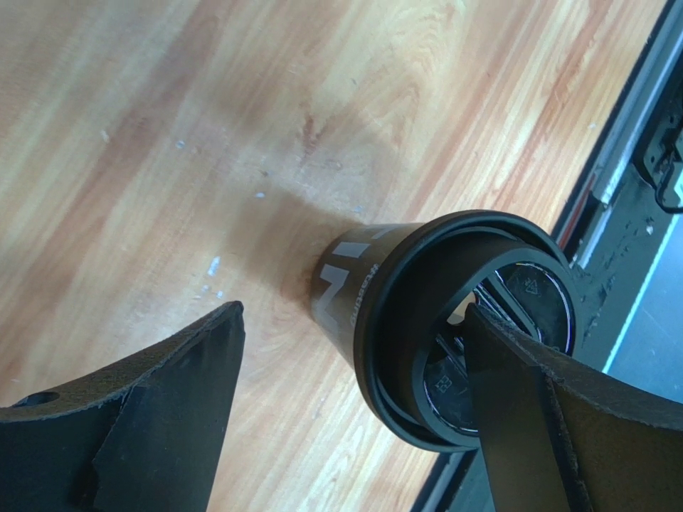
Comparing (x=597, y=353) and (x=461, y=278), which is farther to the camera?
(x=597, y=353)

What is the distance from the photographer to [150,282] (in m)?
0.196

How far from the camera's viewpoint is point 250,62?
7.85 inches

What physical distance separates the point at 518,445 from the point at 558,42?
11.69 inches

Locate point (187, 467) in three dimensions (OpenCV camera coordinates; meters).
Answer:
(-0.034, 0.046, 0.101)

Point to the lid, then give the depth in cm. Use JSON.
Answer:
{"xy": [523, 294], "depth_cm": 15.6}

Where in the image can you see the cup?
(362,288)

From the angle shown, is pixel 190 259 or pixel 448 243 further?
pixel 190 259

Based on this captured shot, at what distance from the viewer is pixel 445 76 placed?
0.258 m

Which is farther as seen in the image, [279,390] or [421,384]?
[279,390]

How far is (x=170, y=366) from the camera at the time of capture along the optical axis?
9.3cm

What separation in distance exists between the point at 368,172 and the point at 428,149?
0.141 ft

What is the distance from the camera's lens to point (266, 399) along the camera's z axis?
23.7 centimetres

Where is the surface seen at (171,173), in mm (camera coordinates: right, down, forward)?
(-70, -34, 192)

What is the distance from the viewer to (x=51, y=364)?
18.2 cm

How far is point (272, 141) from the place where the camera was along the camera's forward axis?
0.695ft

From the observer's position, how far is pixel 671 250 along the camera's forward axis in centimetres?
44.8

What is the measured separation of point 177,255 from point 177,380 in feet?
0.373

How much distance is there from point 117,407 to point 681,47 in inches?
19.21
